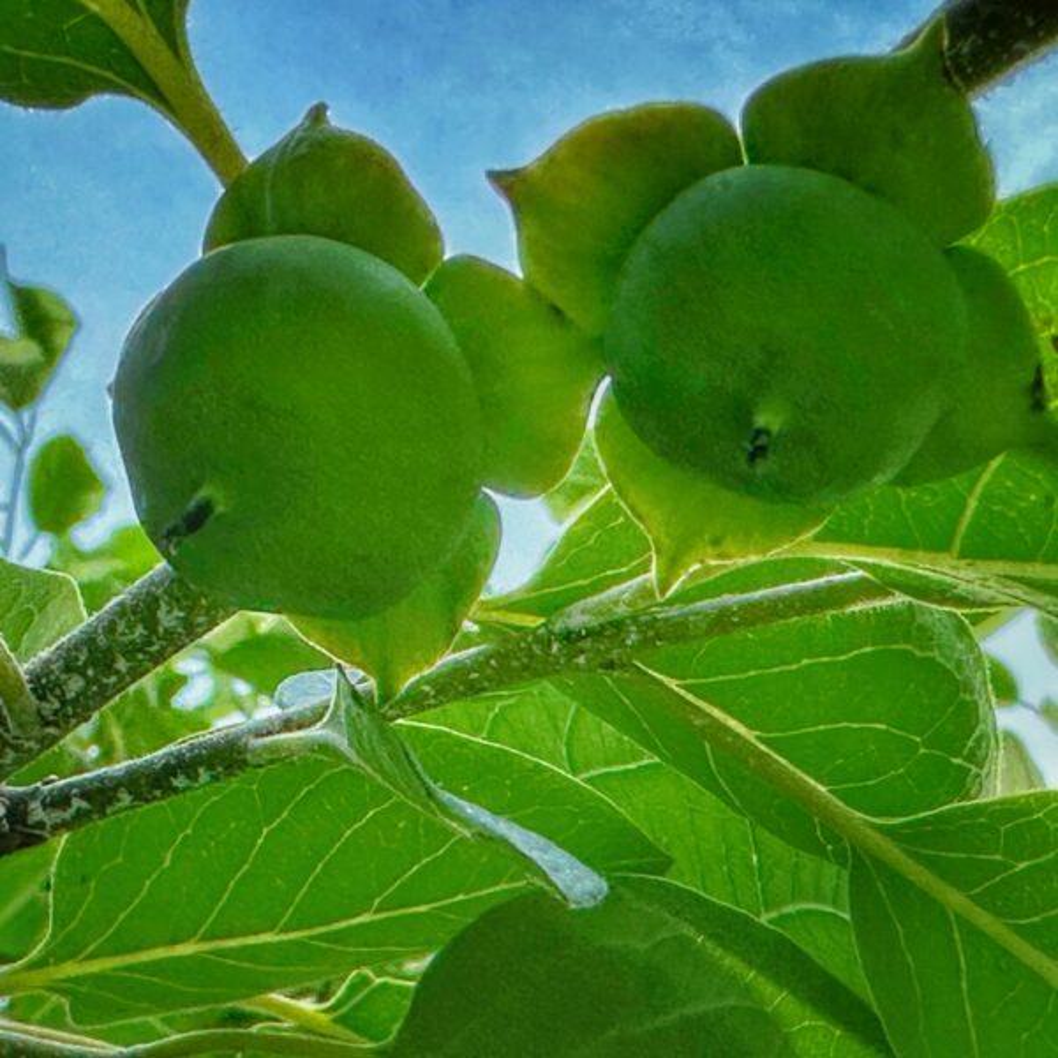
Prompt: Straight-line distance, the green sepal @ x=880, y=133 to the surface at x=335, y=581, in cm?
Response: 7.0 cm.

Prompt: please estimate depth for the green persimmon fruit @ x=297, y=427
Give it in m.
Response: 0.276 m.

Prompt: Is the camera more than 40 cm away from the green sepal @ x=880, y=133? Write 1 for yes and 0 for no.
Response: 0

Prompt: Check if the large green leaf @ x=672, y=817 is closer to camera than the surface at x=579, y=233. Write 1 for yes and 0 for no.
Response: 0

